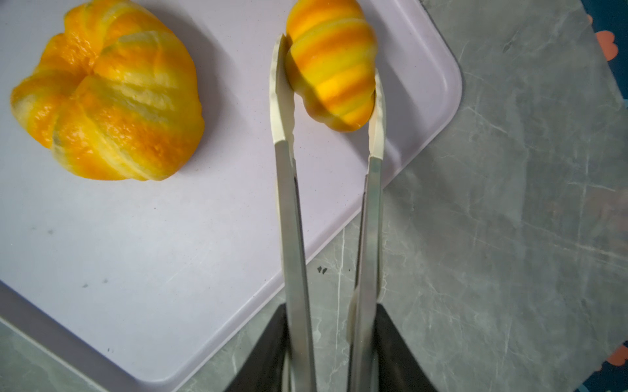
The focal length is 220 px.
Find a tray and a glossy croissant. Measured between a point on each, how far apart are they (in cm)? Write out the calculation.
Tray: pixel (140, 270), depth ≈ 17.8 cm
Glossy croissant: pixel (330, 59), depth ≈ 12.1 cm
Gap across the image ≈ 20.0 cm
Depth gap = 17.8 - 12.1 = 5.7 cm
Total distance = sqrt(gap across the image^2 + depth gap^2) = sqrt(20.0^2 + 5.7^2) = 20.8 cm
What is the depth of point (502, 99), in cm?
21.0
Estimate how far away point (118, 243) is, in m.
0.17
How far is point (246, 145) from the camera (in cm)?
17.7
